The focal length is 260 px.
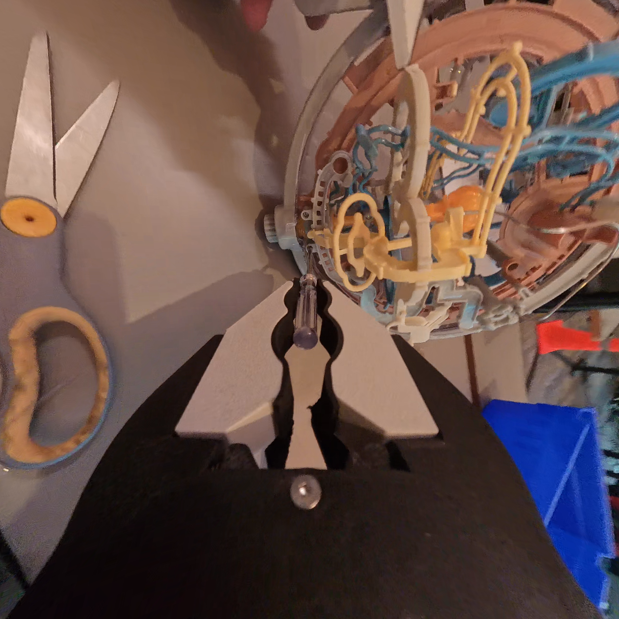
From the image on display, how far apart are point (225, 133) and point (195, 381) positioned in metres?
0.177

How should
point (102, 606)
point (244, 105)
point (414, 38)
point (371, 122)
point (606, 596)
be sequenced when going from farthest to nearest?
1. point (606, 596)
2. point (244, 105)
3. point (371, 122)
4. point (414, 38)
5. point (102, 606)

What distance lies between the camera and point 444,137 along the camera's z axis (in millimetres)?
126

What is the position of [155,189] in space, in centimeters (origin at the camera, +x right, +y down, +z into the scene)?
(-9.1, -7.1, 15.6)

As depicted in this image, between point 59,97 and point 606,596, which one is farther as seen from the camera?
point 606,596

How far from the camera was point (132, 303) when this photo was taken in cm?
14.8

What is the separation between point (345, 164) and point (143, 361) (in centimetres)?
15.8

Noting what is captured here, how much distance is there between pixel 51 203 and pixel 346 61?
6.18 inches

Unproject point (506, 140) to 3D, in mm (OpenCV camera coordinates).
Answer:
(72, -62, 97)

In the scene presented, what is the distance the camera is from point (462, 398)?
0.238 ft

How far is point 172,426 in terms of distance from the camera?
0.211 ft

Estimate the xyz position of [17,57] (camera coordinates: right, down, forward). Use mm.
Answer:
(-140, -120, 126)

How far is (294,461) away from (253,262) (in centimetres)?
15.3

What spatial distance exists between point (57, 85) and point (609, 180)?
284mm

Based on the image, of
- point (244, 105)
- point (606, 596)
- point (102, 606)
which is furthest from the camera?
point (606, 596)

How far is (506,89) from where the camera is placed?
0.098 metres

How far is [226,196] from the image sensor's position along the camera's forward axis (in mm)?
180

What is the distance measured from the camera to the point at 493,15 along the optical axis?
0.120 metres

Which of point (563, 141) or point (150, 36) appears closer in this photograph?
point (563, 141)

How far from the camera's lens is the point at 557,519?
0.369 meters

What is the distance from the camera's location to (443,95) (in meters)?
0.135

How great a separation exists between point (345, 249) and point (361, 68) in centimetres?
9.2

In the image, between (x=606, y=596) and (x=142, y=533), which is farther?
(x=606, y=596)
